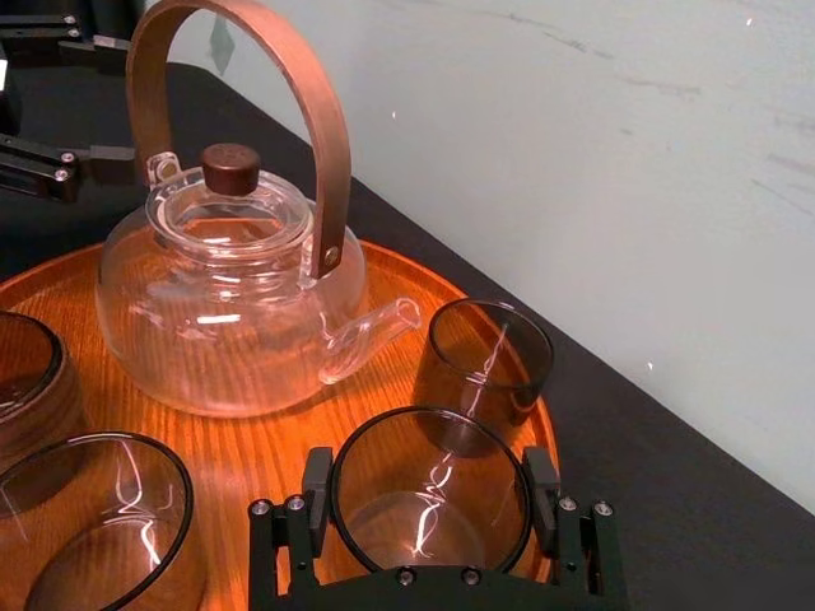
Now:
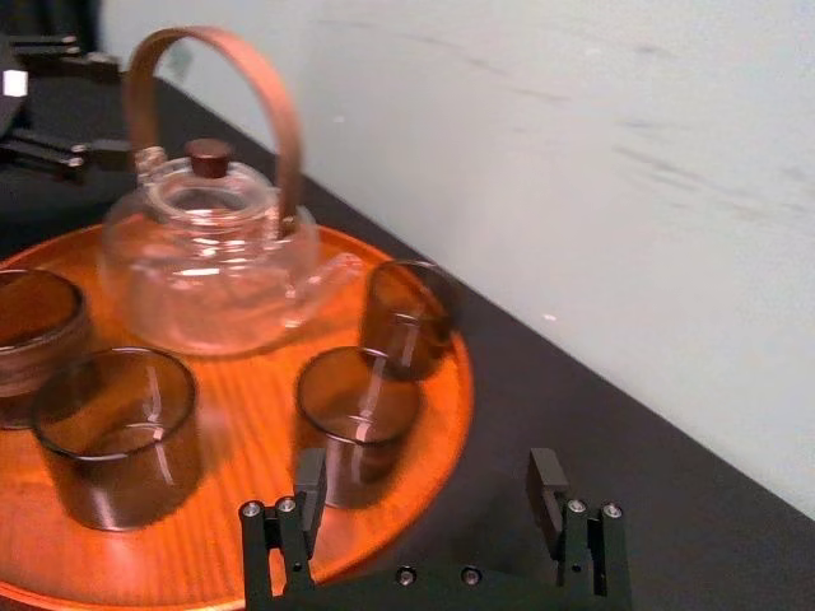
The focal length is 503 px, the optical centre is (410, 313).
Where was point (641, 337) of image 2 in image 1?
[784, 406]
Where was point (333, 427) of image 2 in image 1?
[380, 522]
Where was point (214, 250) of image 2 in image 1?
[235, 289]
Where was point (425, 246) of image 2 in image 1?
[497, 267]
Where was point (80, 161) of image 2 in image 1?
[67, 174]
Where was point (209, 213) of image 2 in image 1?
[229, 242]
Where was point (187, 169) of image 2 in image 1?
[204, 183]
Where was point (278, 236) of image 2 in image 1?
[315, 272]
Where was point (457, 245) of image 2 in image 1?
[533, 268]
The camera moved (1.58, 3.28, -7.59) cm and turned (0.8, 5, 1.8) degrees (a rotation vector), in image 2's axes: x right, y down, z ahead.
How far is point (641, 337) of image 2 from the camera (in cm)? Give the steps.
Same point in image 1: (784, 406)
Lens distortion: small
Corrected for the turn = (784, 406) rotated by (-0.8, -5, -1.8) degrees = (723, 397)
Parallax in x = 723 - 641 = 82 px
Pixels from centre = 723 - 410 = 313 px
Depth = (focal length · move right - pixels from centre · move ahead) / parallax = (503 · 1.58 - 313 · (-7.59)) / 82 = (794.74 - (-2375.67)) / 82 = 3170.41 / 82 = 38.7 cm
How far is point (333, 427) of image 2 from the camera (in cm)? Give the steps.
Same point in image 1: (380, 522)
Lens distortion: small
Corrected for the turn = (380, 522) rotated by (-0.8, -5, -1.8) degrees = (342, 534)
Parallax in y = 534 - 427 = 107 px
Pixels from centre = 534 - 313 = 221 px
Depth = (focal length · move down - pixels from centre · move ahead) / parallax = (503 · 3.28 - 221 · (-7.59)) / 107 = (1649.84 - (-1677.39)) / 107 = 3327.23 / 107 = 31.1 cm
